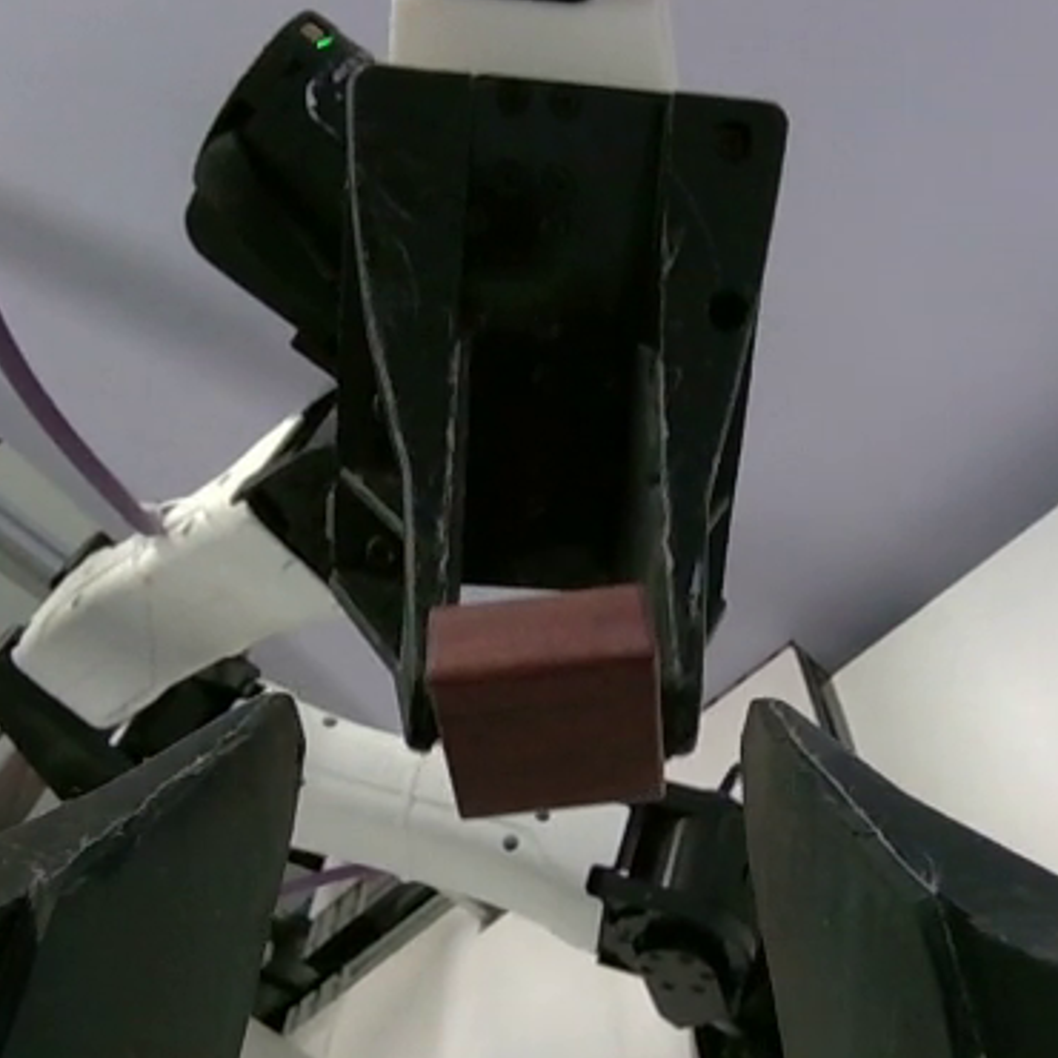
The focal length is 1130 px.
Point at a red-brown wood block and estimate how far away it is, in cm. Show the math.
Location: (544, 687)
Edges: (435, 713), (660, 690)
Size in pixels = √((660 - 435)² + (713 - 690)²) = 226 px
Real size ≈ 3.0 cm
Depth = focal length · real size / size in pixels = 1130 · 3.0 / 226 = 15.0 cm
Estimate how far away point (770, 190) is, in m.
0.208
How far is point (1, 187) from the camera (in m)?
0.683
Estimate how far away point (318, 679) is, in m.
0.866
